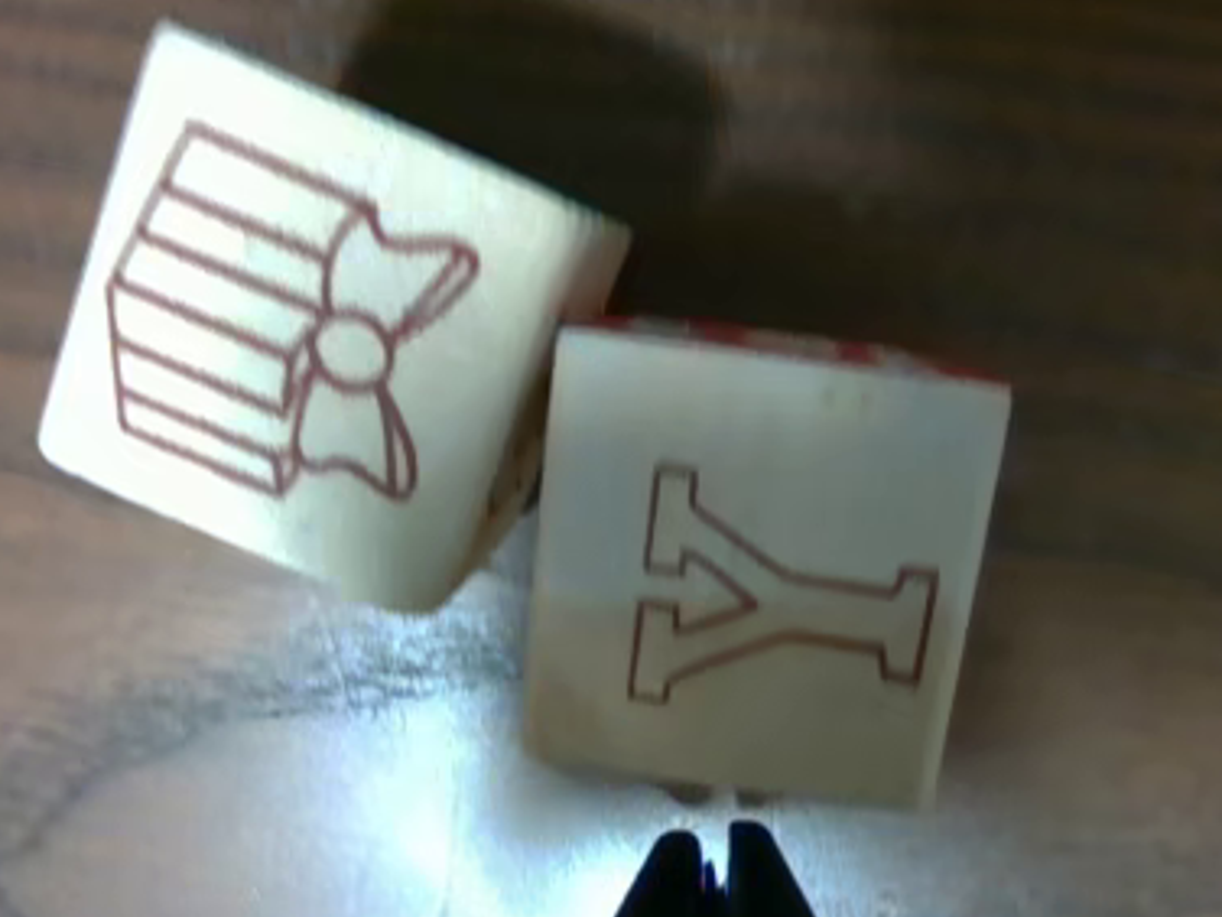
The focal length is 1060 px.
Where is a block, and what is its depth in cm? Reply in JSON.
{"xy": [339, 274], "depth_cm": 6.8}
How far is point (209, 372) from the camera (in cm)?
7.0
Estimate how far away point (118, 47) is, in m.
0.094
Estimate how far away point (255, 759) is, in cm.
10.9
